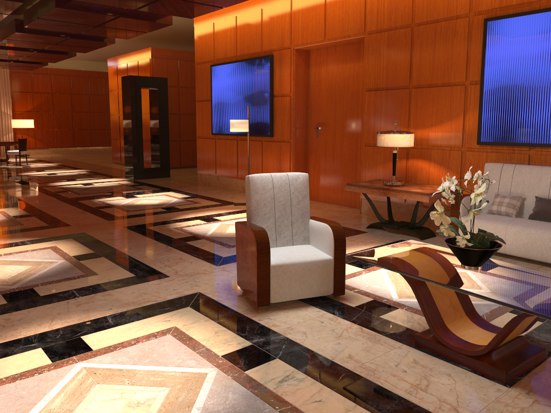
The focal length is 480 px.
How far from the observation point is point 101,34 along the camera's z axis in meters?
10.3

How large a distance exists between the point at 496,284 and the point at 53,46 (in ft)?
40.2

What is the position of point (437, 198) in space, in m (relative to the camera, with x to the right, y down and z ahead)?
(1.85, 0.12, 5.42)

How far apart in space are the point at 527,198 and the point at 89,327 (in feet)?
14.5

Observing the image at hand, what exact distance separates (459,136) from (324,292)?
327cm

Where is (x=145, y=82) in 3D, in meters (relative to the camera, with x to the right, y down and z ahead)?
(-3.14, -2.53, 11.51)

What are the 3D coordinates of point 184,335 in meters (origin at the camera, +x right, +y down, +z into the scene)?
(-0.59, 0.97, 3.12)

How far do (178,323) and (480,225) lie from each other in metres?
3.37

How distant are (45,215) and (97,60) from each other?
16.4 m

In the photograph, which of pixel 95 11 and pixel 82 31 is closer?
pixel 95 11

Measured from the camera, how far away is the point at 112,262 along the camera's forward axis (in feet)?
15.6

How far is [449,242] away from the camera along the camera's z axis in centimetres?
306

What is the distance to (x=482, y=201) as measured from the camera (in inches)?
214

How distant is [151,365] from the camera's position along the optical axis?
2.74 metres

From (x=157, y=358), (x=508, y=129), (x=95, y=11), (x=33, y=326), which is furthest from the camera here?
(x=95, y=11)

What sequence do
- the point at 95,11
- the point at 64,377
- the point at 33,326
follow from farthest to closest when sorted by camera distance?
the point at 95,11 > the point at 33,326 > the point at 64,377

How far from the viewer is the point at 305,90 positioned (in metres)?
8.37

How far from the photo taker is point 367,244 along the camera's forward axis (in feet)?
17.9

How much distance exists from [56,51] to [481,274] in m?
13.5

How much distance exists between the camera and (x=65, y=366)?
107 inches

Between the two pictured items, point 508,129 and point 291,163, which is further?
point 291,163

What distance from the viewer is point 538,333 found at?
316cm
